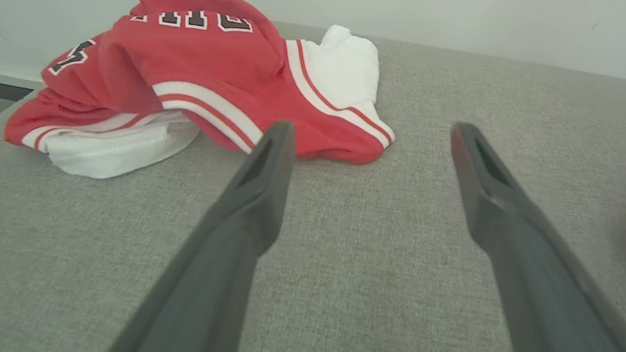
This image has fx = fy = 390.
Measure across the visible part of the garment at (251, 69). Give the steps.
True size ≈ 23.7 cm
Endpoints: (45, 81), (377, 63)
Apparent size = sqrt((377 - 45)^2 + (81 - 63)^2) = 332 px
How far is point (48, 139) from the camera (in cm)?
21.7
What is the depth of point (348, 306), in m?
0.18
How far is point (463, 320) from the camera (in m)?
0.18
